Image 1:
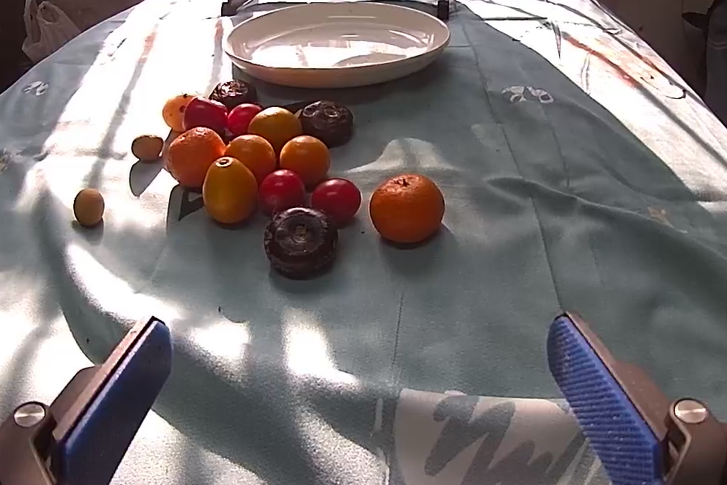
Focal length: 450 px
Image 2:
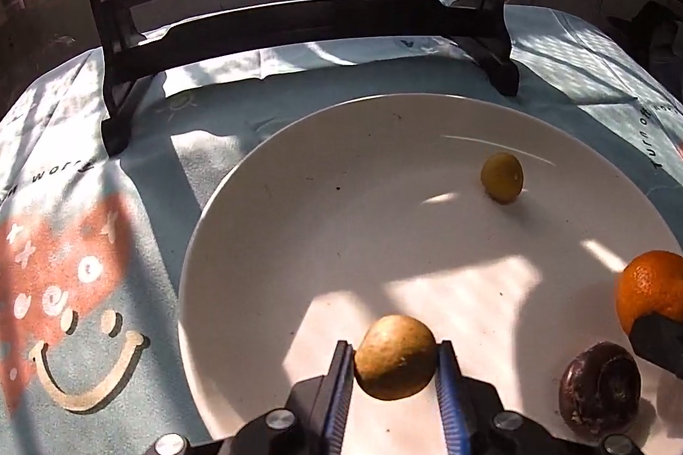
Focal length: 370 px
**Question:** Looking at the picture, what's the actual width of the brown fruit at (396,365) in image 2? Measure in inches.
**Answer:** roughly 1.0 inches

